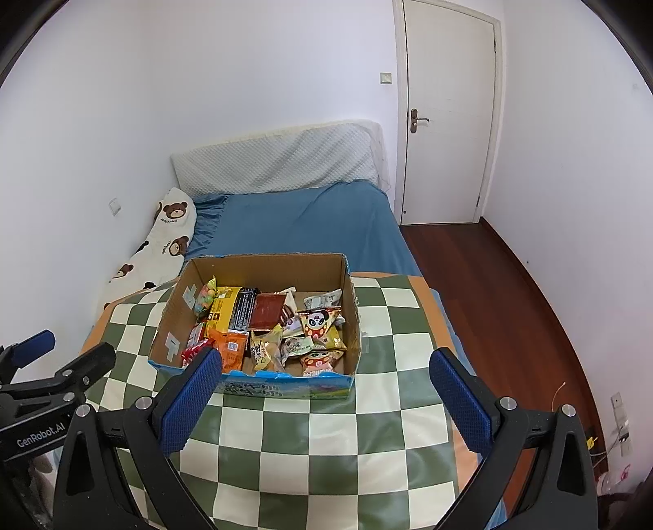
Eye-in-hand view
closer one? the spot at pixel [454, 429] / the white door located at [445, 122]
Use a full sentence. Of the two, the spot at pixel [454, 429] and the white door located at [445, 122], the one nearest the camera is the spot at pixel [454, 429].
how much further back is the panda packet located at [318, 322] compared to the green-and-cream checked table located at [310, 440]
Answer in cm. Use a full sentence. Subtracting the depth of the green-and-cream checked table located at [310, 440] from that of the panda packet located at [318, 322] gives 8.9cm.
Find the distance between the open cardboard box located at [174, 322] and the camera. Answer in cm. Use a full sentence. The range from the camera to the open cardboard box located at [174, 322] is 41.4cm.
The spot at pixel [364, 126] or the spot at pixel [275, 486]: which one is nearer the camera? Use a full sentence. Of the spot at pixel [364, 126] and the spot at pixel [275, 486], the one in front from the camera's view is the spot at pixel [275, 486].
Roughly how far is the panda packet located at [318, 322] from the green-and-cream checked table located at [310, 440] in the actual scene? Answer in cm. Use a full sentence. The panda packet located at [318, 322] and the green-and-cream checked table located at [310, 440] sit about 20.8cm from each other.
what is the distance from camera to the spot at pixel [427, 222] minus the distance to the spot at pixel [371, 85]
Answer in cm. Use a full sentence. The offset in depth of the spot at pixel [427, 222] relative to the spot at pixel [371, 85] is 81.4cm.
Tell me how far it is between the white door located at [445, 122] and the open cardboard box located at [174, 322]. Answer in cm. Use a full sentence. The white door located at [445, 122] and the open cardboard box located at [174, 322] are 208.9cm apart.
